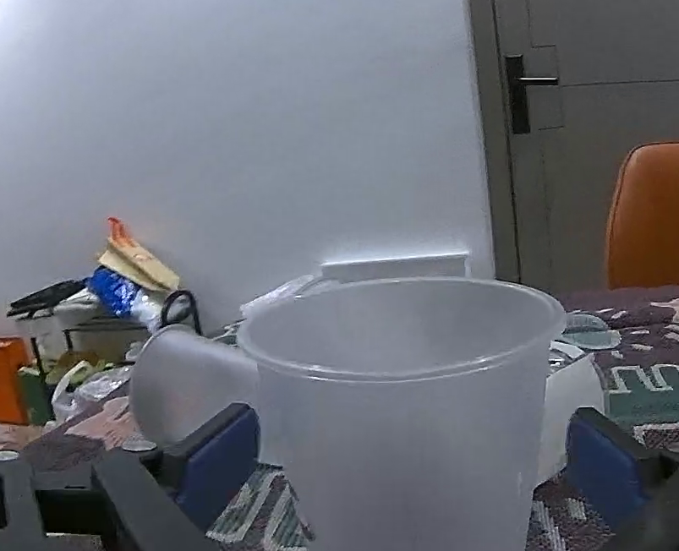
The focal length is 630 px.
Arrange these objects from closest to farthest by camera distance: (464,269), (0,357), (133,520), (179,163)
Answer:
1. (133,520)
2. (464,269)
3. (179,163)
4. (0,357)

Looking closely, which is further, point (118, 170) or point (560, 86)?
point (118, 170)

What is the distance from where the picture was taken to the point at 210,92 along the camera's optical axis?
6.252 ft

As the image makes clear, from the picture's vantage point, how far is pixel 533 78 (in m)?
1.656

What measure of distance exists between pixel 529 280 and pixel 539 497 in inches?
61.09

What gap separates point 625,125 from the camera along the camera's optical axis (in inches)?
63.63

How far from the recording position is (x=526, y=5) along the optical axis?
1.614m

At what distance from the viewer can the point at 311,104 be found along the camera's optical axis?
1.839 metres

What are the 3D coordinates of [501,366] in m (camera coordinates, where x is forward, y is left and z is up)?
(0.127, -0.033, -0.019)

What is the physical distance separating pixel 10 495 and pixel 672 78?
1.862m

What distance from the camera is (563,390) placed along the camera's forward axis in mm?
305

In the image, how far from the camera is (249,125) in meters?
1.902

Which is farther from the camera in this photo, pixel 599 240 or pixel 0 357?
pixel 0 357

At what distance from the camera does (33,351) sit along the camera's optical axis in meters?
2.237

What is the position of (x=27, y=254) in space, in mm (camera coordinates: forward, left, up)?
(2223, 1204, 75)

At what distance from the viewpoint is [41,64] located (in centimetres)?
202.6

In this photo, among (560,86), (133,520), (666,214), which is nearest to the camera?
(133,520)

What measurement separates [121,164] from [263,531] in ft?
6.332

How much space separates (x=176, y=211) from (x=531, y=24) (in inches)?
49.18

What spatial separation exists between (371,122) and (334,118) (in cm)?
11.3

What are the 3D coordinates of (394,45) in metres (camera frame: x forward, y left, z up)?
(1.739, -0.149, 0.665)

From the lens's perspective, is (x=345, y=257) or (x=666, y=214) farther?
(x=345, y=257)

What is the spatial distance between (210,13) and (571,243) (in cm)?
131.1
